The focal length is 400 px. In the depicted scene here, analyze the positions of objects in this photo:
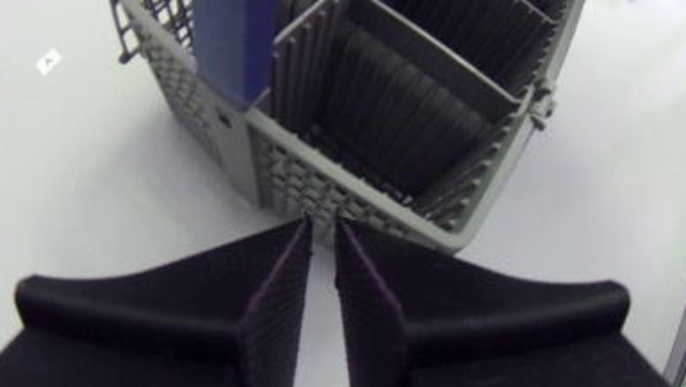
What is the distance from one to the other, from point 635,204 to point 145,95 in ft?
1.168

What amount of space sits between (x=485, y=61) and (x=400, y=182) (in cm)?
7.4

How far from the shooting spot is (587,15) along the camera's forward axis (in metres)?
0.305

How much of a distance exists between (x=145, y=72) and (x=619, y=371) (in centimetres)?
25.9

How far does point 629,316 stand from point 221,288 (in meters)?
0.297

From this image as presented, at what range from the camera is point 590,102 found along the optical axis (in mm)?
273

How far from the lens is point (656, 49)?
316mm

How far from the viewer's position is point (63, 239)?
188 mm

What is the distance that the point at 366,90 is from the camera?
0.550 ft

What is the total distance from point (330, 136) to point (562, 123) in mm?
176

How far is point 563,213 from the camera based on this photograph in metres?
0.243

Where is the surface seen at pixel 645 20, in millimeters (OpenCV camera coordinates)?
(345, -171, 327)

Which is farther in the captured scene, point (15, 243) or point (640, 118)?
point (640, 118)

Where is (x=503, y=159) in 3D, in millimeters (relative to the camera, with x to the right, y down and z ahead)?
(47, -9, 112)

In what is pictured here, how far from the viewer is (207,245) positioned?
0.203 m

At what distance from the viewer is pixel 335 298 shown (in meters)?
0.206

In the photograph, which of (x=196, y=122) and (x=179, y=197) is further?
(x=179, y=197)

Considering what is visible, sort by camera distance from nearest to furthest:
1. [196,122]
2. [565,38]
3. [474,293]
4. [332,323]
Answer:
[474,293]
[565,38]
[196,122]
[332,323]

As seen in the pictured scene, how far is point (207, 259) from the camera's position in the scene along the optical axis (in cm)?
6.9

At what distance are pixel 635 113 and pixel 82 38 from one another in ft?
1.448

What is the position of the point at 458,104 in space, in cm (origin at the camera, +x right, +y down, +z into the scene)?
(4.5, -3.3, 14.8)

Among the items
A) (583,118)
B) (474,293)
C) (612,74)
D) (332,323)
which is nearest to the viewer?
(474,293)

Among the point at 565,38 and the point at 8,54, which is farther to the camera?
the point at 8,54
